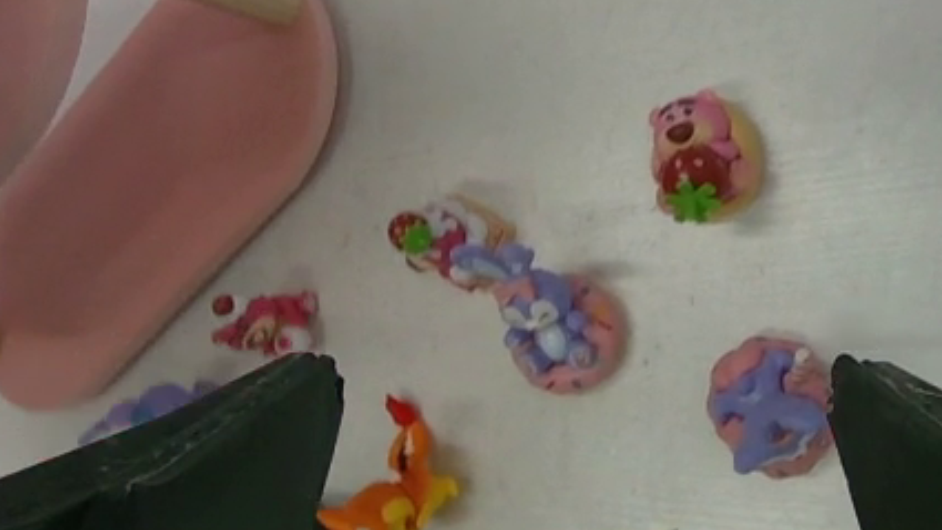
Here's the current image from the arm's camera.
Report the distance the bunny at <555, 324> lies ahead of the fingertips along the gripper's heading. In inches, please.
Estimated 6.2 in.
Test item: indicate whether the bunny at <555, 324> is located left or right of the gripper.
Easy: left.
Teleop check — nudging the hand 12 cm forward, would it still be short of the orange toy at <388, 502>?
no
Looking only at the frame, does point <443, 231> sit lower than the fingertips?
No.
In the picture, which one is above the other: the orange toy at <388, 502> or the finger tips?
In the picture, the finger tips are above the orange toy at <388, 502>.
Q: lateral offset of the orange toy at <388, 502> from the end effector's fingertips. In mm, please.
My estimate is 100 mm left.
